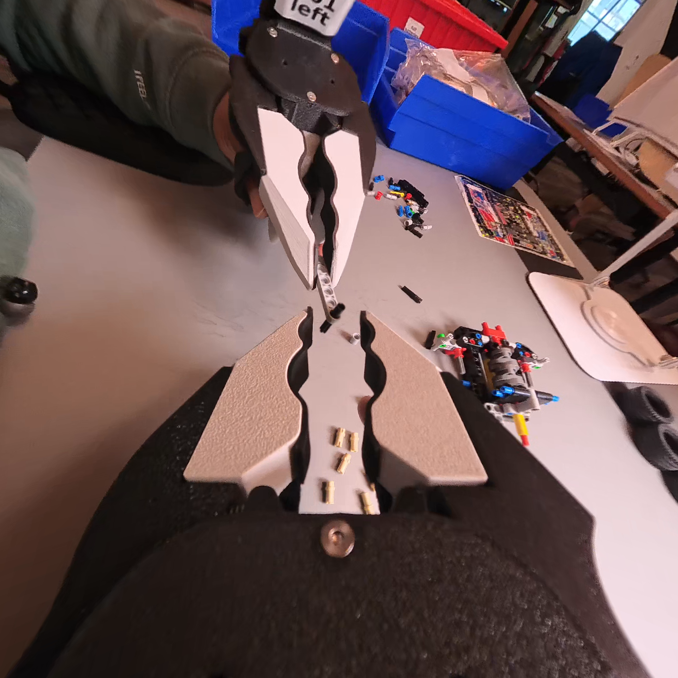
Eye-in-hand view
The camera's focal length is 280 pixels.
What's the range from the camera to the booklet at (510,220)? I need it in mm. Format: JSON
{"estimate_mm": 493}
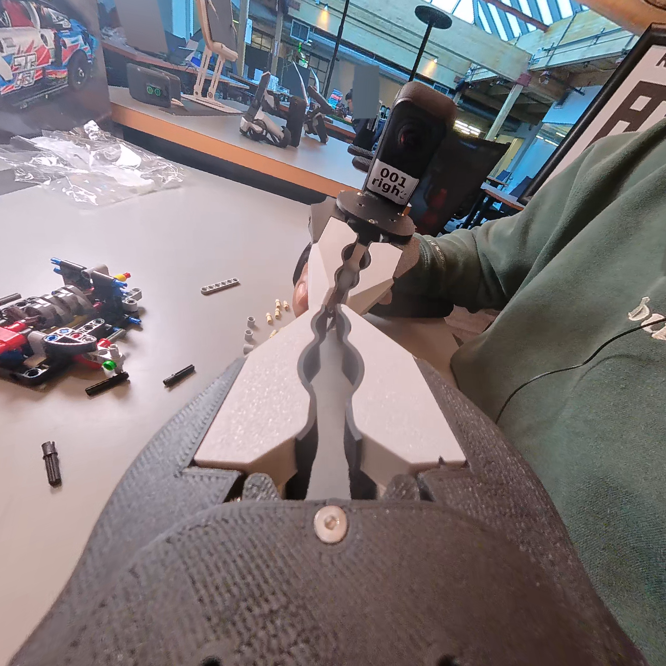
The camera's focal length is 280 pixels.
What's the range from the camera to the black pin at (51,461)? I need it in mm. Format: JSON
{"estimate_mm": 145}
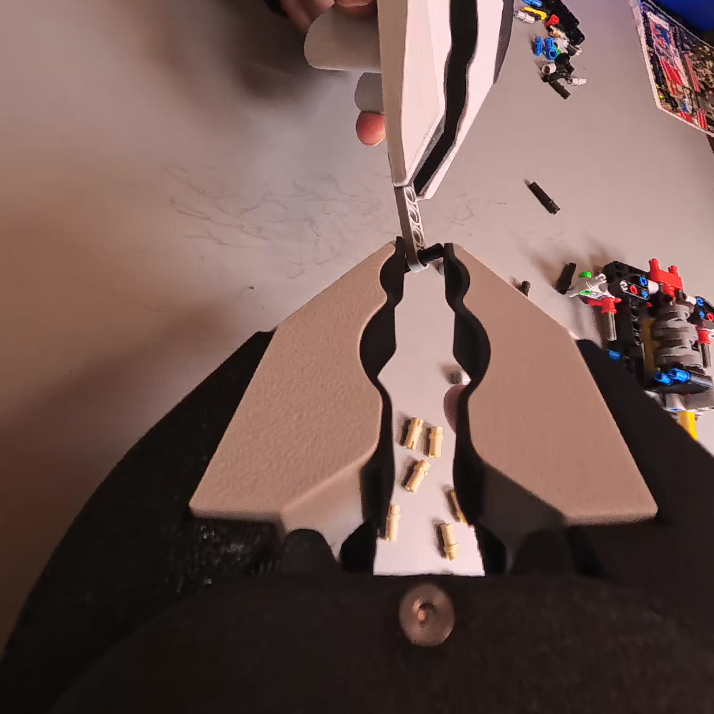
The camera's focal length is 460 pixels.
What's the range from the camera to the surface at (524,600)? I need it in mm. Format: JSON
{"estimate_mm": 53}
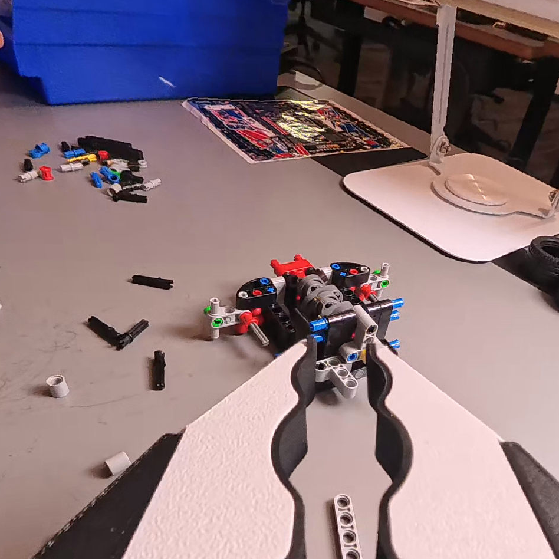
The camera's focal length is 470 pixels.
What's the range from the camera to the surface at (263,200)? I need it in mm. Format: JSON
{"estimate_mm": 424}
